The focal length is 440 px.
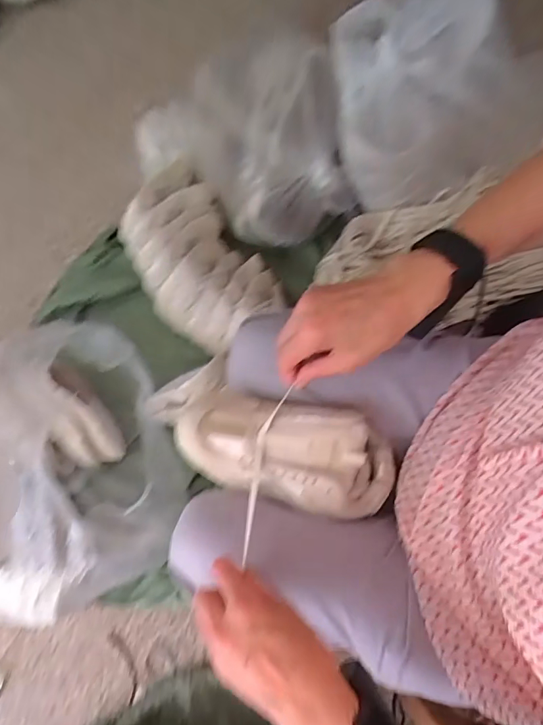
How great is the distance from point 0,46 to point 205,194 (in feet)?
2.512

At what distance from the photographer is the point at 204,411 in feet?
1.468

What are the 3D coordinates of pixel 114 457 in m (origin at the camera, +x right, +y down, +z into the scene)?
(-0.297, 0.193, 0.817)

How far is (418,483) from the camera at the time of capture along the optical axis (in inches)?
15.63

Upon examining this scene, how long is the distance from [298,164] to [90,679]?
3.435 ft

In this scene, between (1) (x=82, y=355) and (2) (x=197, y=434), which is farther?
(1) (x=82, y=355)

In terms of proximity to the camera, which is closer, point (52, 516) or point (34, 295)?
point (52, 516)

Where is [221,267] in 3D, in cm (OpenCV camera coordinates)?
(-9.9, -17.3, 95.4)

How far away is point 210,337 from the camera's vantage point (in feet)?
3.061

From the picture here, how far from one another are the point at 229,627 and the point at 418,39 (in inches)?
40.98

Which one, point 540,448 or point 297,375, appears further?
point 297,375

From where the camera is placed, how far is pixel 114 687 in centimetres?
69.5

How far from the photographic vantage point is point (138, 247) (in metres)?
0.941

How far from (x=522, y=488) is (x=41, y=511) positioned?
23.25 inches

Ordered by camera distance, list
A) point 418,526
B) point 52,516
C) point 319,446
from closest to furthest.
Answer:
point 418,526
point 319,446
point 52,516

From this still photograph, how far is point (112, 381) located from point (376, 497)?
643 millimetres

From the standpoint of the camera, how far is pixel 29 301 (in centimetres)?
103.3

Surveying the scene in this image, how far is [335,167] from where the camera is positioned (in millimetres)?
962

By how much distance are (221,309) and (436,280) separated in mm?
552

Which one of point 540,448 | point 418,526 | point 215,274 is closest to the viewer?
point 540,448

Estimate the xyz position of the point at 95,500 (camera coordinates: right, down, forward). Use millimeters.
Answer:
(-335, 273, 803)

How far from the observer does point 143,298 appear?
968 millimetres

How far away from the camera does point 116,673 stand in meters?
0.702
